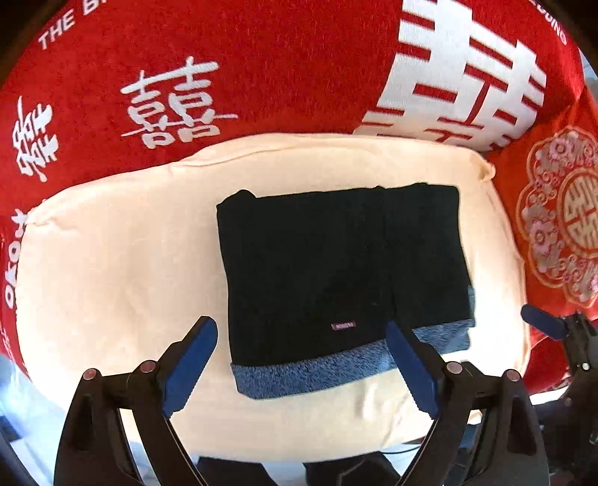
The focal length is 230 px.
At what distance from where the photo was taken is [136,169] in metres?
0.321

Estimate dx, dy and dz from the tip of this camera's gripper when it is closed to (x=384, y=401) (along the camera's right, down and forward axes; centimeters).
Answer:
(10.9, 15.4, 11.2)

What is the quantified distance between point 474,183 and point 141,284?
591mm

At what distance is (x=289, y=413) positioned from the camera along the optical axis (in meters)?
0.247

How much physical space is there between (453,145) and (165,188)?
50.4 centimetres

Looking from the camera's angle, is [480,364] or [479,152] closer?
[480,364]

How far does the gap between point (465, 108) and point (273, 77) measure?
28.6cm

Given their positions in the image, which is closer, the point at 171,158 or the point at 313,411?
the point at 313,411

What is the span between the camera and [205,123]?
10.48 inches

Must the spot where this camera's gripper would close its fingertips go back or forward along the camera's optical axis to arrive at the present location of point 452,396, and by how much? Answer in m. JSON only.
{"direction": "back", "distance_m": 0.075}

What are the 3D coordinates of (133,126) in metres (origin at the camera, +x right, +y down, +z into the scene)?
(-0.250, -0.192, 0.239)

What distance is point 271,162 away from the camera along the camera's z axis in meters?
0.312

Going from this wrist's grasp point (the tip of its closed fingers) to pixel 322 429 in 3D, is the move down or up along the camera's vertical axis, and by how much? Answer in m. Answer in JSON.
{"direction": "down", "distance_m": 0.195}

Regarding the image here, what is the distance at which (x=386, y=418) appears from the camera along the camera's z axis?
0.780 feet

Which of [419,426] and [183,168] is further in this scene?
[183,168]

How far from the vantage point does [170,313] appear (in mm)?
290

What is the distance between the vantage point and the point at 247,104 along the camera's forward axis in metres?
0.249

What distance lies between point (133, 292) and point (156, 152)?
22.9cm

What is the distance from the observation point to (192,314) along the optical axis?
0.291 m

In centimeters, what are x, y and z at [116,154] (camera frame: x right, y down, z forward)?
(-31.8, -17.4, 27.7)

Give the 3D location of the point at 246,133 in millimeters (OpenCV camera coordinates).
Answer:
(-79, -179, 300)

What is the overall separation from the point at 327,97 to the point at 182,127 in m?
0.207

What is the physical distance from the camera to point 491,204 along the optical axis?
12.53 inches

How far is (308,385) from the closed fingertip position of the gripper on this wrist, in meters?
0.106

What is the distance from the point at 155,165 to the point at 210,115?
151mm
